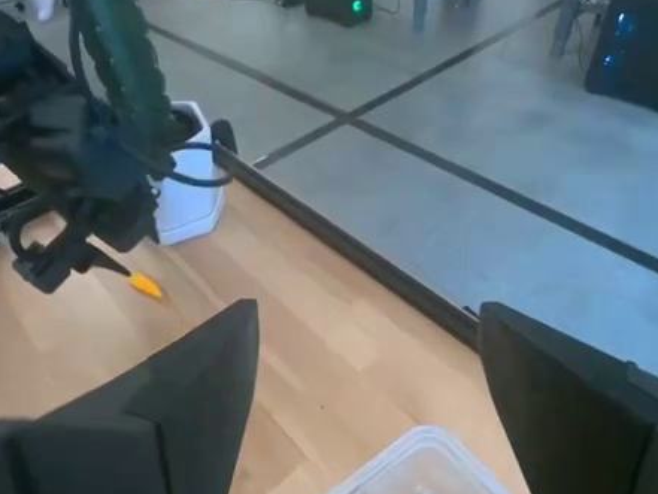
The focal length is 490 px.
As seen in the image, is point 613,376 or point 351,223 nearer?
point 613,376

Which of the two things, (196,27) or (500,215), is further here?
(196,27)

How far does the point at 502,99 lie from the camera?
8.319 ft

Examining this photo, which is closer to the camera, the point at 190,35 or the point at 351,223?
the point at 351,223

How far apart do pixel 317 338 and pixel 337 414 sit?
0.090 meters

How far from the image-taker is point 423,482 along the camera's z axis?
1.260 ft

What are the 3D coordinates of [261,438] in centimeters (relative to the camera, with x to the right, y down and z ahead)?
(-6.1, 17.2, 43.6)

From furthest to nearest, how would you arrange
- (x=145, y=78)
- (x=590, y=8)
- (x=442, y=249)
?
(x=590, y=8) → (x=442, y=249) → (x=145, y=78)

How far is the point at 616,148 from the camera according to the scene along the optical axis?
2.162 m

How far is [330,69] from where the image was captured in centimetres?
293.0

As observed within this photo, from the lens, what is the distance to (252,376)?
97 mm

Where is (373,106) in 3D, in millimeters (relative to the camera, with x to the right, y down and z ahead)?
(237, -744, 2568)

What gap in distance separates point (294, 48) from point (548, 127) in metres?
1.712

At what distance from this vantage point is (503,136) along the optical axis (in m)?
2.285

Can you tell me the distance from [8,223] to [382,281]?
1.728ft

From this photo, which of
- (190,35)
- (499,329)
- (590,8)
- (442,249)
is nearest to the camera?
(499,329)

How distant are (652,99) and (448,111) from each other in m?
0.988

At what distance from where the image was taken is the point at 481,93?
102.45 inches

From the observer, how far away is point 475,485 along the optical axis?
1.218 ft

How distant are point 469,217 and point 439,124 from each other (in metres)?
0.703

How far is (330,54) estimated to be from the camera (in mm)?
3073

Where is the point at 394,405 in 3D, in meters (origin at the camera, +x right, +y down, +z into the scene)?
(0.061, 0.147, 0.450)

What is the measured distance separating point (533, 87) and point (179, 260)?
100.48 inches
